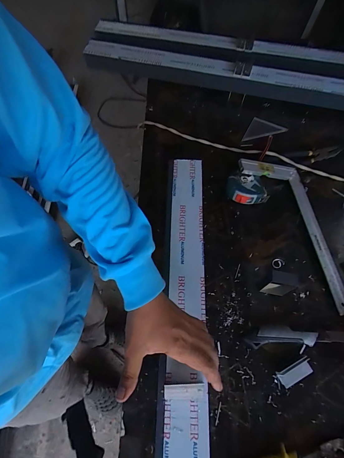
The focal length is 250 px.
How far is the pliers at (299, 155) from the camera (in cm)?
62.8
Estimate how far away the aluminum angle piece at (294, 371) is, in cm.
43.8
